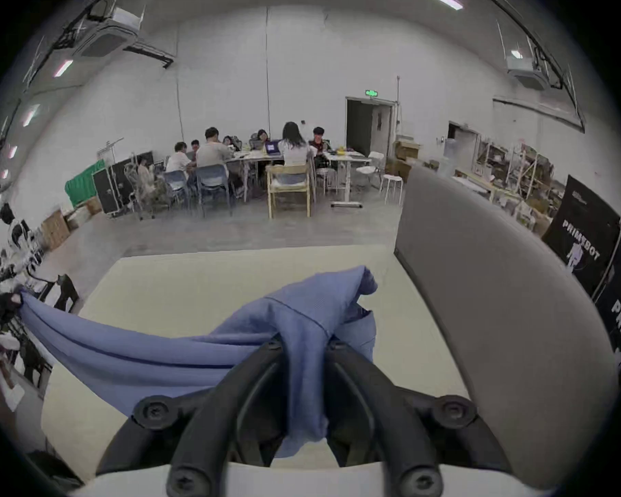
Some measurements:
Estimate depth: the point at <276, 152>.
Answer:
294.0 centimetres
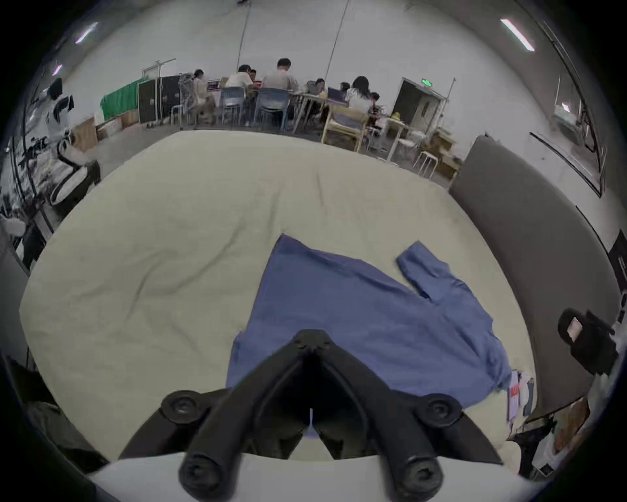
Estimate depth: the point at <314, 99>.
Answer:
241.7 centimetres
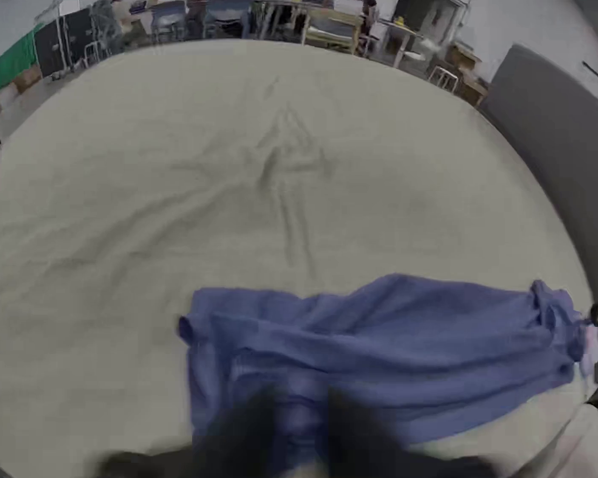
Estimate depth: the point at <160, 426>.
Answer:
12.8 centimetres
